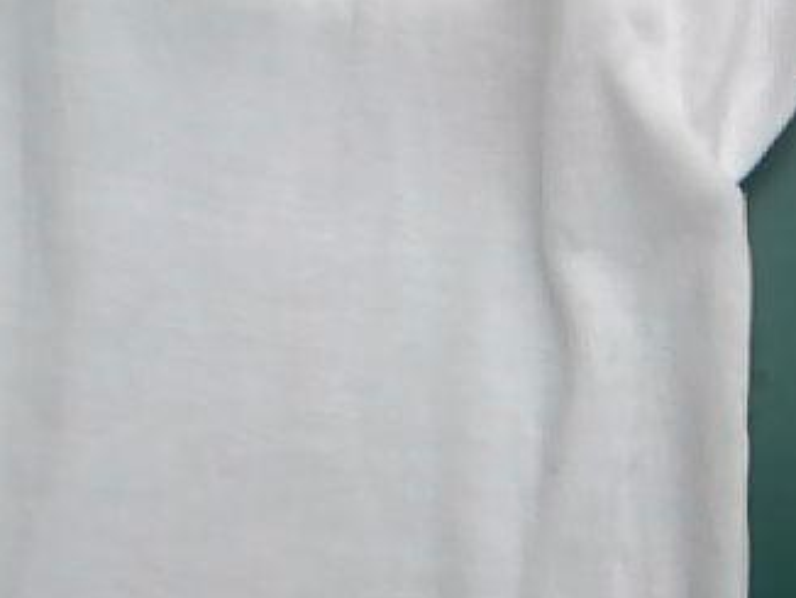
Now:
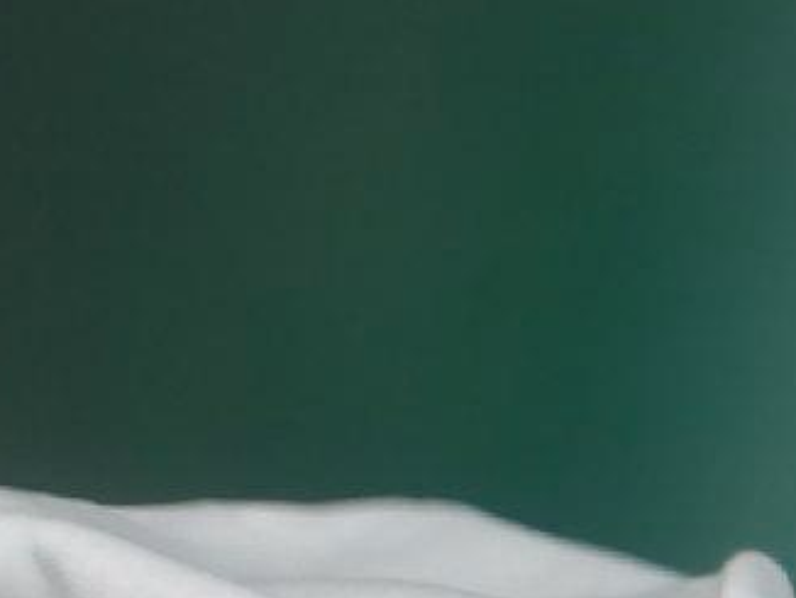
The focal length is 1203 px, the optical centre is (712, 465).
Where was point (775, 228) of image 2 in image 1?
out of view
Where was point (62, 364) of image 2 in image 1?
out of view
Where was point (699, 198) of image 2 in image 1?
out of view
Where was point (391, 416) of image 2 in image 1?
out of view
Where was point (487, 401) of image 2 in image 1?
out of view
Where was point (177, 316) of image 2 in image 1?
out of view
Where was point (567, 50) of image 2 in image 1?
out of view
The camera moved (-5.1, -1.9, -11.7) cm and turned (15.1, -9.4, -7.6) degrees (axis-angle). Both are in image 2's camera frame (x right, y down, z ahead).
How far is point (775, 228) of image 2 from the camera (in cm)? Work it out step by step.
Match in image 1: out of view, so can't triangulate
Depth by eye ≈ 43.7 cm
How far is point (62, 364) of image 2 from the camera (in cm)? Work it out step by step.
Match in image 1: out of view, so can't triangulate
Depth by eye ≈ 46.7 cm
